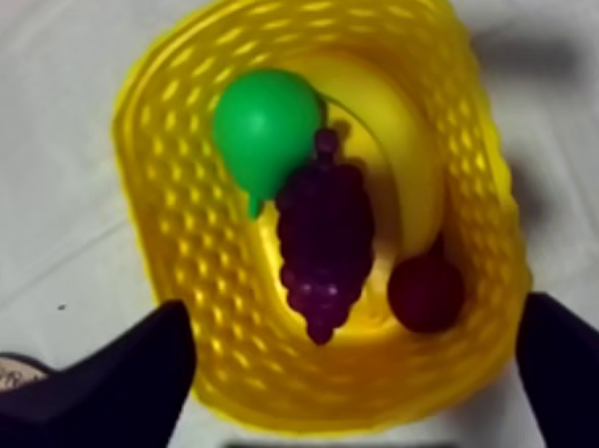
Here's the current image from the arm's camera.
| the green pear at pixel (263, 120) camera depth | 0.268 m |
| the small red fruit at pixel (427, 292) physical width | 0.044 m |
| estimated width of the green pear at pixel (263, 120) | 0.066 m |
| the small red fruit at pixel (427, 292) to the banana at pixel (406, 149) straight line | 0.080 m |
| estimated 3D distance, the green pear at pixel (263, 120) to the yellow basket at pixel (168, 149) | 0.054 m |
